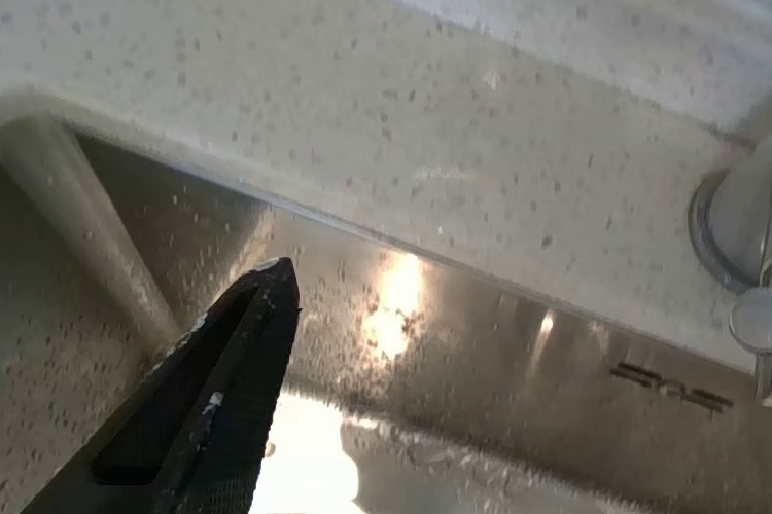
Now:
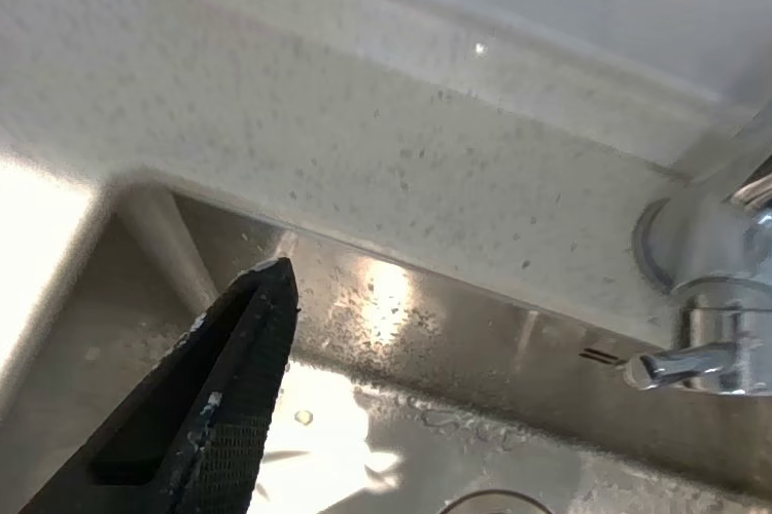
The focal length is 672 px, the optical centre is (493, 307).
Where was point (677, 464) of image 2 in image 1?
out of view
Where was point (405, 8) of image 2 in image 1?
out of view
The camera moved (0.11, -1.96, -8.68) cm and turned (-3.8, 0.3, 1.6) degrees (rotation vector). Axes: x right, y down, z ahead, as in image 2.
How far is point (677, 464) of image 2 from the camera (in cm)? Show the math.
In image 1: out of view, so can't triangulate
Depth by eye: about 52.9 cm
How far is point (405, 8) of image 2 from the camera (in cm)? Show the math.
In image 1: out of view, so can't triangulate
Depth by eye: about 30.8 cm
